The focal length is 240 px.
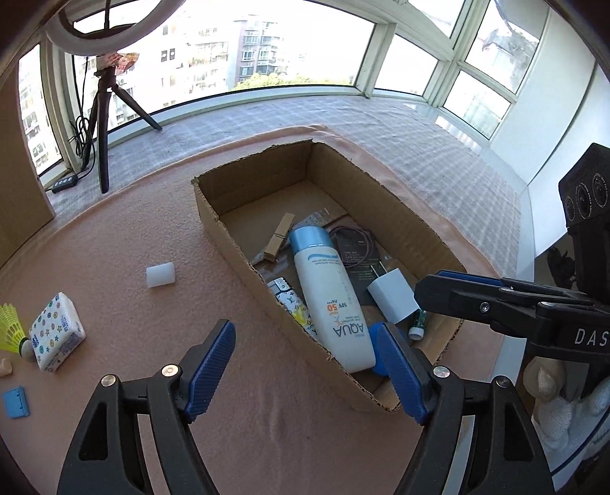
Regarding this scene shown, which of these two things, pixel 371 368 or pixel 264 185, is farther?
pixel 264 185

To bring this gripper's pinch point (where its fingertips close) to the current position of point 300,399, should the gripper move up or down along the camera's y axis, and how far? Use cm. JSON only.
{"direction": "down", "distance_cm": 8.2}

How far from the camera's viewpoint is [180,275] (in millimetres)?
210

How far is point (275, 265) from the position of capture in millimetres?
232

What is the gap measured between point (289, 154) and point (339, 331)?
0.210 metres

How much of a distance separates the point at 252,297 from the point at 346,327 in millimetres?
93

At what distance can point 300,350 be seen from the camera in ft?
0.605

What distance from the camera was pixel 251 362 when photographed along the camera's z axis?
0.597 ft

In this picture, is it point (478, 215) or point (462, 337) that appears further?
point (478, 215)

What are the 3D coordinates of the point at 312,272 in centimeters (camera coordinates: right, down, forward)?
(0.5, 1.1, 20.0)

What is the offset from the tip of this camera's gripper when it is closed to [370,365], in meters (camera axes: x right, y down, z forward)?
(0.049, 0.047, 0.035)

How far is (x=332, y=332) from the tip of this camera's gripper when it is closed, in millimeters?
48

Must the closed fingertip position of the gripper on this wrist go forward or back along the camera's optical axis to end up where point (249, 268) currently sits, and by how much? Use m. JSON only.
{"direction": "forward", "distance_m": 0.030}

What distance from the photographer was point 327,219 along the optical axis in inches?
10.98

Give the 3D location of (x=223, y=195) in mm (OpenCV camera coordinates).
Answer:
(-91, -70, 240)

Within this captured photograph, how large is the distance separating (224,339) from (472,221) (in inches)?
18.91

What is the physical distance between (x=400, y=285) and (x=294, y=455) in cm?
18.3

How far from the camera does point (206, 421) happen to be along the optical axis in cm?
14.4

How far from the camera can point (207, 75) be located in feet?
1.239

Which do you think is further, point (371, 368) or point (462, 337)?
point (462, 337)

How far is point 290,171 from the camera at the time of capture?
28.5 centimetres

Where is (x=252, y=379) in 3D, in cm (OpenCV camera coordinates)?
(-4.5, 9.9, 17.4)

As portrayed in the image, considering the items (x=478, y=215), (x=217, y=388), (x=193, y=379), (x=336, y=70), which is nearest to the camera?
(x=193, y=379)

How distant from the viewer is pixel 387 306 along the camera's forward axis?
0.683 feet

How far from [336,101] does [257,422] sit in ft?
2.524

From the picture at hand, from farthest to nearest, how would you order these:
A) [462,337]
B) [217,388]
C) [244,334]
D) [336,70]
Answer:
[336,70], [462,337], [244,334], [217,388]

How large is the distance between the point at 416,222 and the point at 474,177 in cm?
52.2
